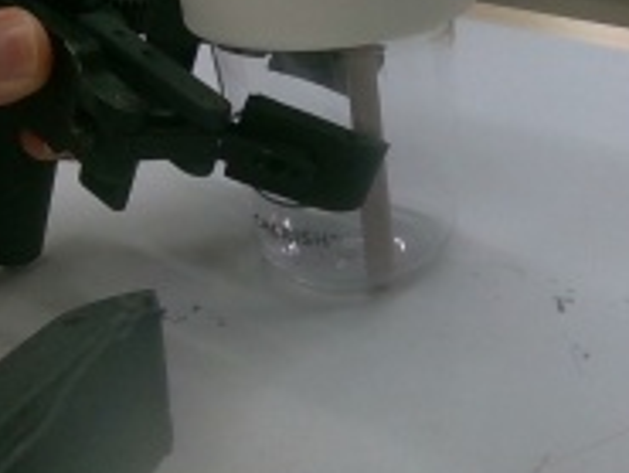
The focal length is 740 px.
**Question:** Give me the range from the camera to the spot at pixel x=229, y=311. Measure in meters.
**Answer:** 0.244m

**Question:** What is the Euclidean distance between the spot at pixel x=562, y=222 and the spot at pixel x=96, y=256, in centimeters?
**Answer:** 17.0cm

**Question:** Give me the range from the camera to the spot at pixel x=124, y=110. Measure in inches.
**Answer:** 6.9in

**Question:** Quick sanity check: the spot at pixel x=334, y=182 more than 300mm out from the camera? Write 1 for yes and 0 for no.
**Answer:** 0

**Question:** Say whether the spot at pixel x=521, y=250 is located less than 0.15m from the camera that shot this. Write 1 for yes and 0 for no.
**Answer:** 0

